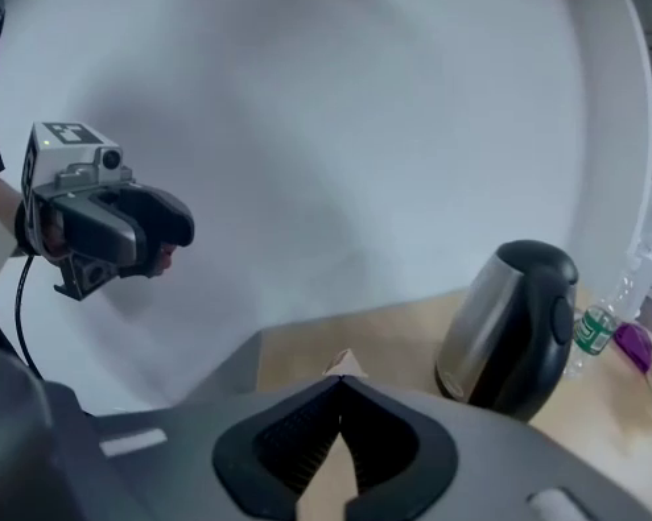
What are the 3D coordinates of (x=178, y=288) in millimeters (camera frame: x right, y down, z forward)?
(-294, 49, 351)

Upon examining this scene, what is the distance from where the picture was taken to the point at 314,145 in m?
0.30

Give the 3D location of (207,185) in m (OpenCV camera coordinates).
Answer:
(-0.192, -0.124, 0.297)

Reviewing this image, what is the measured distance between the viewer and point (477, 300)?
18.5 centimetres

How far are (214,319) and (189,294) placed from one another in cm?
7.4

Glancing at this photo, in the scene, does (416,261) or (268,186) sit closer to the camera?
(268,186)

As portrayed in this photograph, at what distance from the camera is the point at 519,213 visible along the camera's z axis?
39.9cm

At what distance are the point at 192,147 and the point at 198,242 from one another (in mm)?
158

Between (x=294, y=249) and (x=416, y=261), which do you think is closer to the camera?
(x=294, y=249)

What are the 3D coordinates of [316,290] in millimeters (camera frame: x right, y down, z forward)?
(-20, 61, 399)

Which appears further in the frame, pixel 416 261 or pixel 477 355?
pixel 416 261

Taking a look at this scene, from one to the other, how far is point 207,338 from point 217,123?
421mm

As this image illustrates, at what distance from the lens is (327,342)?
35.7 cm

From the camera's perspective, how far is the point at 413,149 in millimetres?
318

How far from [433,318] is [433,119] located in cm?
39.4

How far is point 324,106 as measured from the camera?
0.28 metres

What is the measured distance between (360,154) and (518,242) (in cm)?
26.3

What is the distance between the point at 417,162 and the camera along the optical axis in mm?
328

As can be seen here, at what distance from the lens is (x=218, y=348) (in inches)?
16.34

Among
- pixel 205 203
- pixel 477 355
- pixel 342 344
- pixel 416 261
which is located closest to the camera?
pixel 477 355

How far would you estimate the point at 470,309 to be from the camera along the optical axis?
194 mm

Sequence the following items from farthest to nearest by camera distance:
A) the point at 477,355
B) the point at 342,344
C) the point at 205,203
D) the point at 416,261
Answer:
the point at 416,261 → the point at 342,344 → the point at 205,203 → the point at 477,355
